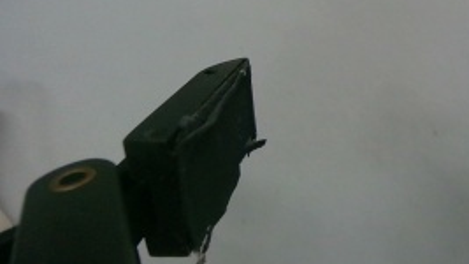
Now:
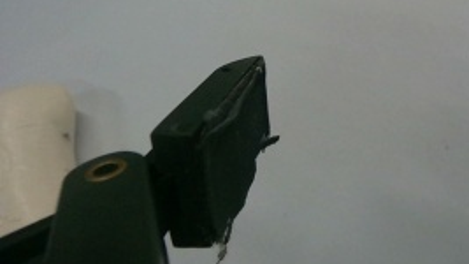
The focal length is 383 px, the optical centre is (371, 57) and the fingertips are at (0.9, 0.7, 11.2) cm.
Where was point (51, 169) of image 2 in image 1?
out of view
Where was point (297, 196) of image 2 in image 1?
[273, 195]
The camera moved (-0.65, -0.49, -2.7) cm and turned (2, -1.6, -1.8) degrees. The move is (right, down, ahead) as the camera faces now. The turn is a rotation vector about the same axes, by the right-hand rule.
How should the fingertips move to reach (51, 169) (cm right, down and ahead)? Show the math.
Match in image 1: out of view, so can't triangulate
Estimated depth: about 14.3 cm
Right of the camera: about -12.1 cm
Down from the camera: about 4.2 cm
From the fingertips = (right, down, depth) - fingertips = (-12.1, 4.2, 14.3) - (0.9, 0.7, 11.2) = (-13.0, 3.5, 3.1) cm
Between the fingers? no
